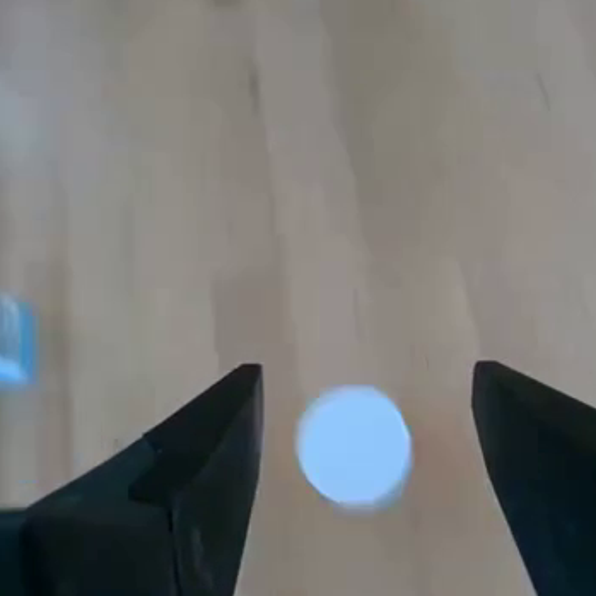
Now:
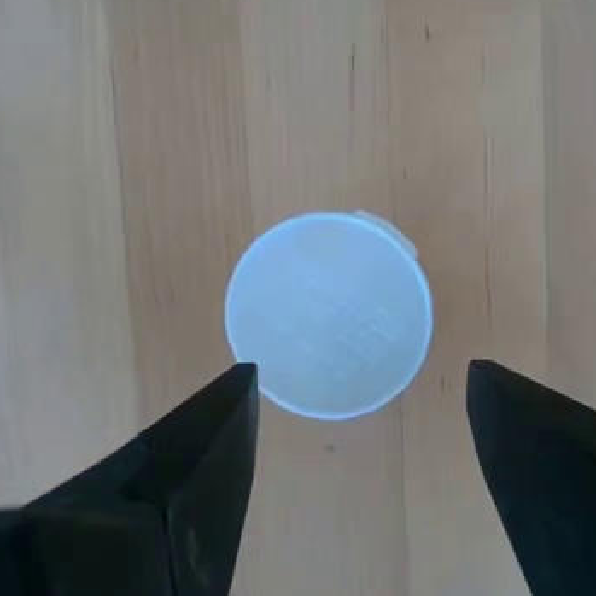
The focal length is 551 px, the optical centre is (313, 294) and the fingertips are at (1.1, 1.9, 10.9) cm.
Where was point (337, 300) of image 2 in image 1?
[356, 439]
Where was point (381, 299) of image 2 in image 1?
[378, 436]
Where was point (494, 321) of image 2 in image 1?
[453, 457]
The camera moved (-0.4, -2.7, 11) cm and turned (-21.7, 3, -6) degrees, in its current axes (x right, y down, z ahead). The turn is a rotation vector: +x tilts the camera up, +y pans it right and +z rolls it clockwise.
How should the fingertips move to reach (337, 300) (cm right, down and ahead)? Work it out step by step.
In image 1: (356, 439)
Lens distortion: small
Without the rotation = (356, 439) rotated by (21.7, -3, 6) degrees = (322, 229)
Parallax in y = 229 - 300 = -71 px
Pixels from centre = 229 - 294 = -65 px
Depth = (focal length * move down - pixels from centre * move ahead) / parallax = (551 * (-2.7) - (-65) * 11) / (-71) = (-1487.7 - (-715)) / (-71) = -772.7 / (-71) = 10.9 cm
Right of the camera = (x - centre x) * depth / focal length = (337 - 313) * 10.9 / 551 = 0.5 cm
Down from the camera = (y - centre y) * depth / focal length = (300 - 294) * 10.9 / 551 = 0.1 cm
From the fingertips = (right, down, depth) - fingertips = (0.5, 0.1, 10.9) - (1.1, 1.9, 10.9) = (-0.6, -1.8, 0.0) cm
Would the fingertips close on that exact spot? maybe
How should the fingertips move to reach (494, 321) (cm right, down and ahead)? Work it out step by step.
In image 1: (453, 457)
Lens distortion: small
Without the rotation = (453, 457) rotated by (21.7, -3, 6) degrees = (411, 255)
Parallax in x = 411 - 494 = -83 px
Pixels from centre = 411 - 313 = 98 px
Depth = (focal length * move right - pixels from centre * move ahead) / parallax = (551 * (-0.4) - 98 * 11) / (-83) = (-220.4 - 1078) / (-83) = -1298.4 / (-83) = 15.6 cm
Right of the camera = (x - centre x) * depth / focal length = (494 - 313) * 15.6 / 551 = 5.1 cm
Down from the camera = (y - centre y) * depth / focal length = (321 - 294) * 15.6 / 551 = 0.8 cm
From the fingertips = (right, down, depth) - fingertips = (5.1, 0.8, 15.6) - (1.1, 1.9, 10.9) = (4.0, -1.1, 4.7) cm
Would the fingertips close on that exact spot? no
